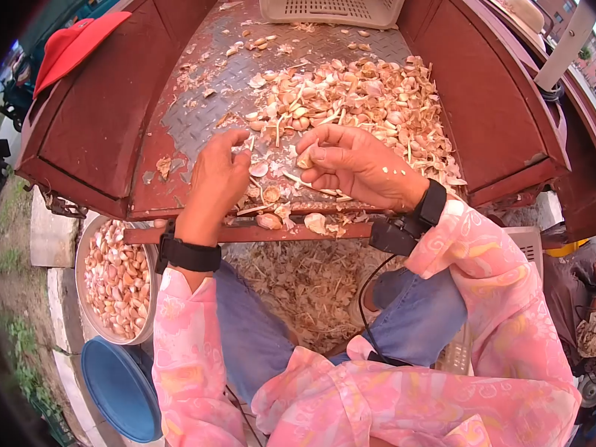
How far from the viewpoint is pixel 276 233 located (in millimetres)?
335

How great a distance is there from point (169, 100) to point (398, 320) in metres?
0.614

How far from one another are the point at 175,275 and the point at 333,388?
226mm

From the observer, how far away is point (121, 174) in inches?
11.78

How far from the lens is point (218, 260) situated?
23.8 centimetres

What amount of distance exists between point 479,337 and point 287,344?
1.104ft

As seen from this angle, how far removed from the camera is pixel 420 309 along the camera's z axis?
30.6cm

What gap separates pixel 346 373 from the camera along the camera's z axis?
0.261 metres

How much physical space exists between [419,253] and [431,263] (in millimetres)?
23

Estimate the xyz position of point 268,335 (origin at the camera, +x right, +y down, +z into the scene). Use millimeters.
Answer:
(-56, 201, 377)

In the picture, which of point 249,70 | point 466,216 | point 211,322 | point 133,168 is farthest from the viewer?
point 249,70

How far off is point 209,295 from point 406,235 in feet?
0.740

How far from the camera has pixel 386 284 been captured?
49.6 cm

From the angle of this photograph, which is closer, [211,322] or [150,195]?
[211,322]

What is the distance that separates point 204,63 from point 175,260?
0.478 m

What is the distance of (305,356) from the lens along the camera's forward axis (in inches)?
15.37

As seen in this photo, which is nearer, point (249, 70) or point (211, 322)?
point (211, 322)

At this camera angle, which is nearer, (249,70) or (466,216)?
(466,216)

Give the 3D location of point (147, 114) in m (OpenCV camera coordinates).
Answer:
(-0.310, -0.221, 0.356)

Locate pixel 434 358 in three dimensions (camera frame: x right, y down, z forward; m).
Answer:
(0.236, 0.238, 0.301)

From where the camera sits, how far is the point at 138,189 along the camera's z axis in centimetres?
33.4

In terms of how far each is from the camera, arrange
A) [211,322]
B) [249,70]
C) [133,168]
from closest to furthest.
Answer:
1. [211,322]
2. [133,168]
3. [249,70]

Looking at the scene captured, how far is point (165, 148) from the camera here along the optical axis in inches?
13.98
